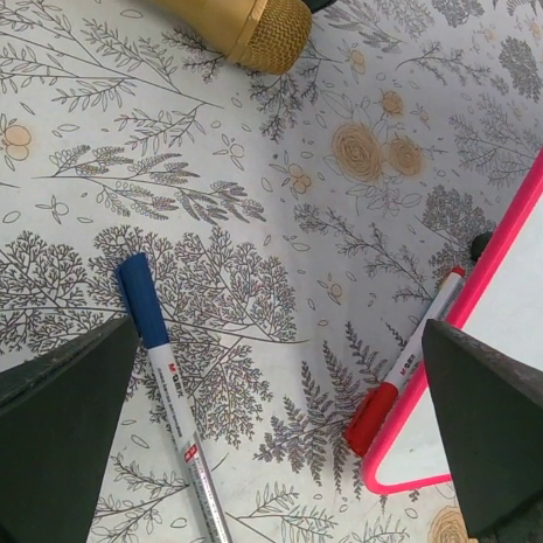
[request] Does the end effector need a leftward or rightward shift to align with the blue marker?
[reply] left
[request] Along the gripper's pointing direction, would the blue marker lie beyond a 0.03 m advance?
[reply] yes
